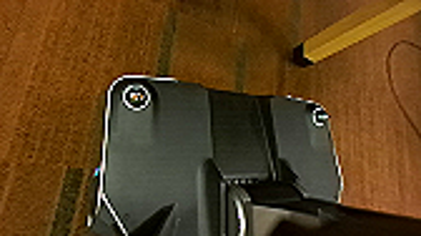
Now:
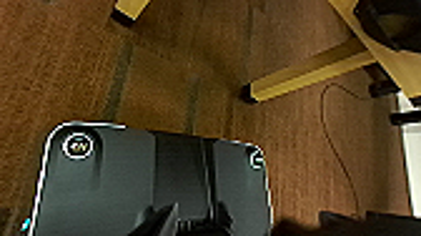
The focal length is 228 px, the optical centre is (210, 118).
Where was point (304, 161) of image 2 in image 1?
[371, 130]
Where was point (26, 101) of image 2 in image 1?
[86, 71]
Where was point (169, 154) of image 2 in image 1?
[223, 110]
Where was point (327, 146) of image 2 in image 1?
[398, 114]
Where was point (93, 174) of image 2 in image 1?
[152, 125]
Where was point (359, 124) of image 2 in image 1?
out of view
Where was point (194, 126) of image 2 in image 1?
[244, 93]
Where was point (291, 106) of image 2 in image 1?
[352, 69]
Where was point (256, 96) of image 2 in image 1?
[310, 56]
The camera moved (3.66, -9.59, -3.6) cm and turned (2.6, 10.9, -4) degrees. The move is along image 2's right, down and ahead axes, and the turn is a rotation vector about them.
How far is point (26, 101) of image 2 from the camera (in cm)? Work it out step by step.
In image 1: (86, 71)
Lens distortion: small
Without the rotation = (86, 71) rotated by (-2.6, -10.9, 4) degrees = (28, 65)
Disparity in y = 65 - 101 = -36 px
Pixels from centre = 65 - 118 = -53 px
Depth = (focal length · move down - pixels from centre · move ahead) / disparity = (228 · (-9.59) - (-53) · (-3.6)) / (-36) = (-2186.52 - 190.8) / (-36) = -2377.32 / (-36) = 66.0 cm
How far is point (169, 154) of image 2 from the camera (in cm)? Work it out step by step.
In image 1: (223, 110)
Lens distortion: small
Without the rotation = (223, 110) rotated by (-2.6, -10.9, 4) degrees = (180, 120)
Disparity in y = 120 - 154 = -34 px
Pixels from centre = 120 - 118 = 2 px
Depth = (focal length · move down - pixels from centre · move ahead) / disparity = (228 · (-9.59) - 2 · (-3.6)) / (-34) = (-2186.52 - (-7.2)) / (-34) = -2179.32 / (-34) = 64.1 cm
